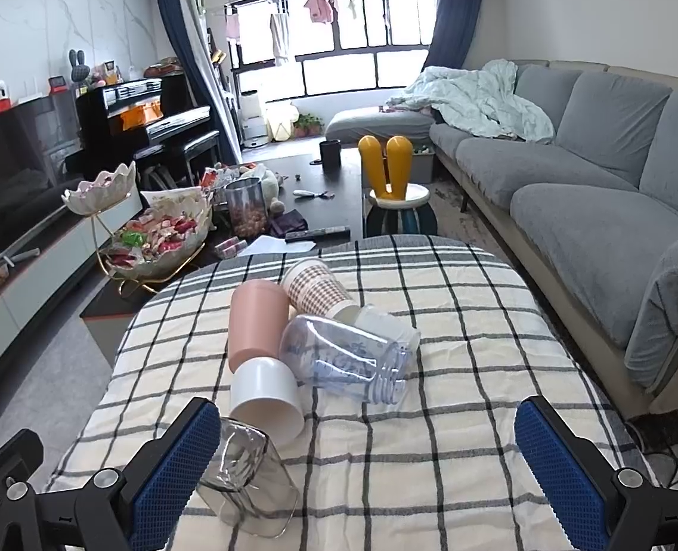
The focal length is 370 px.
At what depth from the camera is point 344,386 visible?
1.096 ft

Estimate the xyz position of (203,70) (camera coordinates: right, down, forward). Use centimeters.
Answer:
(-132.1, -195.9, 294.1)

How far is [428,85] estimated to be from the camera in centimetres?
251.1

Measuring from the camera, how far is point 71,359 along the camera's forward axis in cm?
124.4

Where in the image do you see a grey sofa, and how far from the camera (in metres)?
(661, 197), 0.915 metres

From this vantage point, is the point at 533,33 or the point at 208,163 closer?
the point at 533,33

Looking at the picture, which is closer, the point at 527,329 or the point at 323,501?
the point at 323,501

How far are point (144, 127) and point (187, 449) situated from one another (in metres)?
2.545

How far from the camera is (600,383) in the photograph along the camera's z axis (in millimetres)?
737

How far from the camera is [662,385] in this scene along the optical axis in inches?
17.54

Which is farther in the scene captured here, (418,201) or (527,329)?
(418,201)

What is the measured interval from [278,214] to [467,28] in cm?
295.1

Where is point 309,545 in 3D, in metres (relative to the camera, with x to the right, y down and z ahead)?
(-0.027, 0.207, 0.228)

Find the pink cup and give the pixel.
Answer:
(255, 325)

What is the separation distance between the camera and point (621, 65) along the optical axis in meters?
1.304

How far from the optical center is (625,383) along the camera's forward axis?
22.70 inches

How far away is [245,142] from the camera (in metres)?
4.541

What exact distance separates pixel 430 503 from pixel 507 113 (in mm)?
2120

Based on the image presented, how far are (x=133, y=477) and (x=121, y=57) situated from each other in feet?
11.604
